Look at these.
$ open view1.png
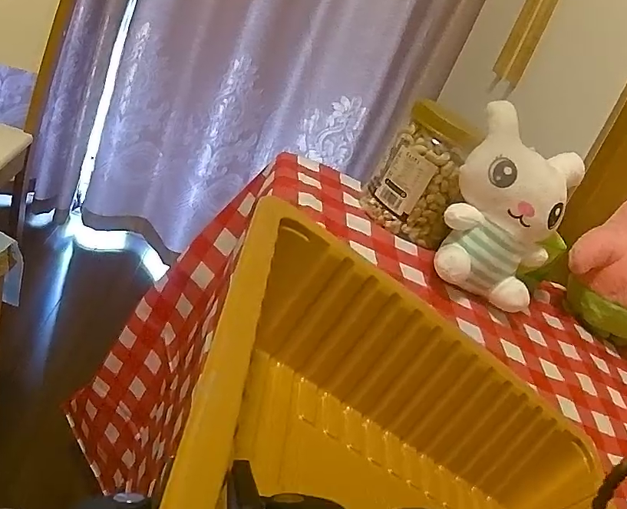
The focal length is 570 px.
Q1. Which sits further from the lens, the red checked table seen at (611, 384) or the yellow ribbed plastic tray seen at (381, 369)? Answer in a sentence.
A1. That's the red checked table.

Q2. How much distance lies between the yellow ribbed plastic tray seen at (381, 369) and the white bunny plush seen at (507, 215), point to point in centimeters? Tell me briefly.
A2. 30.7 centimetres

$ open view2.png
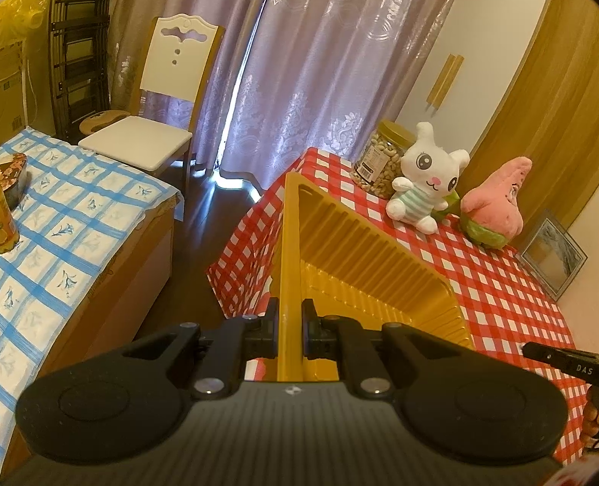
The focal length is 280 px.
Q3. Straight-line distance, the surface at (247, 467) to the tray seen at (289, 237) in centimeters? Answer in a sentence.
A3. It's about 14.4 centimetres.

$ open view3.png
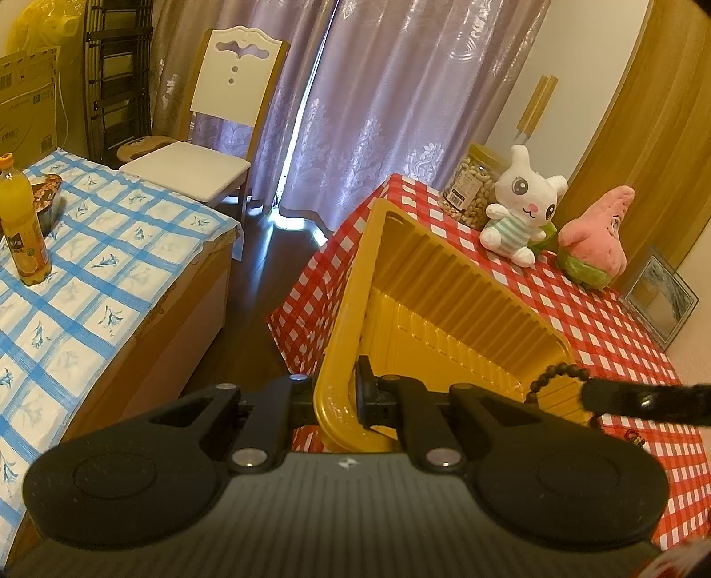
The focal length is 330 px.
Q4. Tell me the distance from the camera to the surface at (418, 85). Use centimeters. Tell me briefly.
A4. Maybe 124.8 centimetres.

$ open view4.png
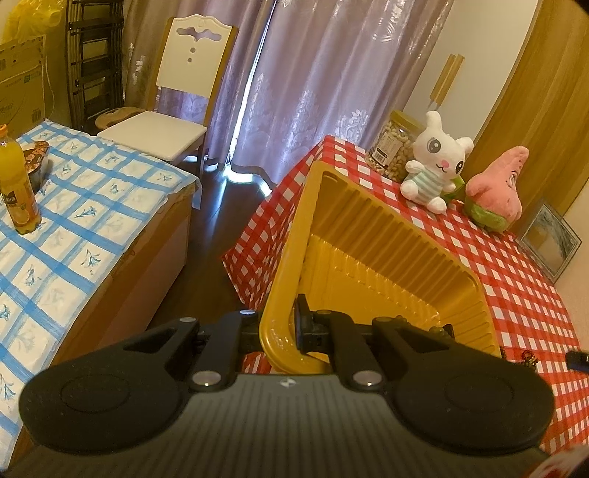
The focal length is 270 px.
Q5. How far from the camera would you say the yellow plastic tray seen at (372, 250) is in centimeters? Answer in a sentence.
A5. It's about 27.7 centimetres away.

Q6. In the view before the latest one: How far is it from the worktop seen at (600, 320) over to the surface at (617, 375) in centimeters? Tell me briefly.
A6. Roughly 15.5 centimetres.

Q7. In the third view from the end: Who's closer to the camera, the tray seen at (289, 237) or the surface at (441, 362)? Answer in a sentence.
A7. That's the surface at (441, 362).

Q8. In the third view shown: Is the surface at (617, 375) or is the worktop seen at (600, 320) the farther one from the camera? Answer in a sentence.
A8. It's the worktop seen at (600, 320).

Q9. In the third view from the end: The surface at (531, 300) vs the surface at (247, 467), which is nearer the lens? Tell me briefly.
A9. The surface at (247, 467), by the look of it.

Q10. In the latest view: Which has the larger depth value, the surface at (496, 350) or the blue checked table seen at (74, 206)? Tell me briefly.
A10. The blue checked table seen at (74, 206).

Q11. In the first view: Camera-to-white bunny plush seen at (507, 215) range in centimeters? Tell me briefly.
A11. 53.1 centimetres from the camera.

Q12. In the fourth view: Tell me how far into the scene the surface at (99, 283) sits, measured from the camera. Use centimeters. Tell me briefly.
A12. Estimated at 45.2 centimetres.

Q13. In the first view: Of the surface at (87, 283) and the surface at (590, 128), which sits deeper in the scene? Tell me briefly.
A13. The surface at (87, 283), by depth.

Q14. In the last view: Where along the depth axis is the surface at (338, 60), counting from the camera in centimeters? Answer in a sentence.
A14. I'd say 120.2 centimetres.

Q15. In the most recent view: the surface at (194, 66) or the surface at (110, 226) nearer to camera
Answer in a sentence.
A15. The surface at (110, 226) sits closer.

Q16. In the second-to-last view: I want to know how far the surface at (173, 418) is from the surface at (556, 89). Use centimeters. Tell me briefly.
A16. Just about 109.6 centimetres.

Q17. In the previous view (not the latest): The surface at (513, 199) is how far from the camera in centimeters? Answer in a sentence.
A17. The depth is 47.5 centimetres.

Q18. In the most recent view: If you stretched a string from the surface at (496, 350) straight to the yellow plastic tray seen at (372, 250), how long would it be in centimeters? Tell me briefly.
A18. roughly 17.9 centimetres

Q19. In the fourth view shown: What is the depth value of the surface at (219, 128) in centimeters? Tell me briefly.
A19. About 151.3 centimetres.

